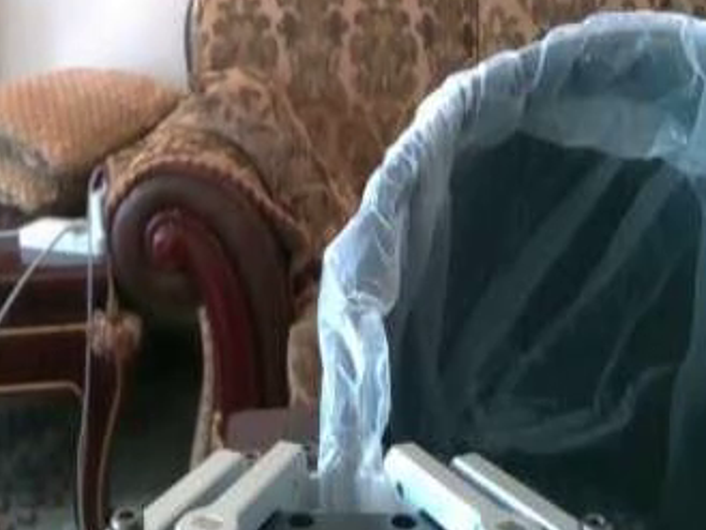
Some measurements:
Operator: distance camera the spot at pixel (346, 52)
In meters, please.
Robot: Around 1.829 meters.
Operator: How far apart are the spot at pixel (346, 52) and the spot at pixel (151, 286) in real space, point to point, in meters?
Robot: That's roughly 0.796 meters.
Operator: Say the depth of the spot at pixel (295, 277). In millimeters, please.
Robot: About 1380 millimeters.
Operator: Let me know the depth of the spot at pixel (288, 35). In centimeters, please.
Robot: I'd say 180.4 centimeters.
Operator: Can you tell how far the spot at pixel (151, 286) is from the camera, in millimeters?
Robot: It's 1281 millimeters away.
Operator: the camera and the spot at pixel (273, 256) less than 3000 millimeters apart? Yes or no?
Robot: yes
